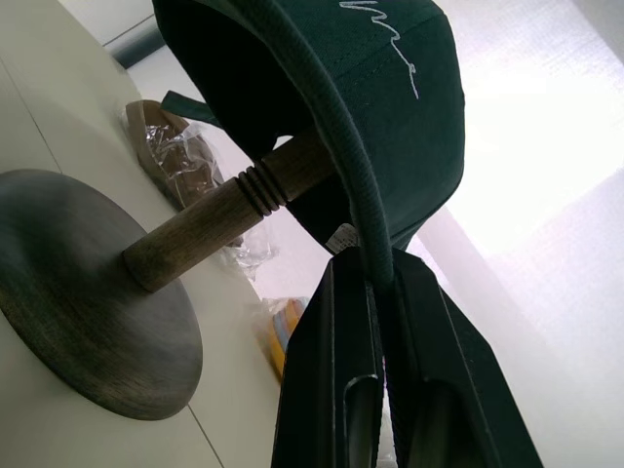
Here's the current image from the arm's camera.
the hat stand at pixel (210,215) distance to camera = 18.1 centimeters
depth reading for point (15,341) = 13.0 centimeters
depth of point (133,390) = 16.0 centimeters
point (121,349) depth value = 15.9 centimeters
lens-to-point (148,129) distance = 40.0 centimeters
sensor-to-point (490,364) distance = 6.2 centimeters
point (360,204) camera range = 7.3 centimeters
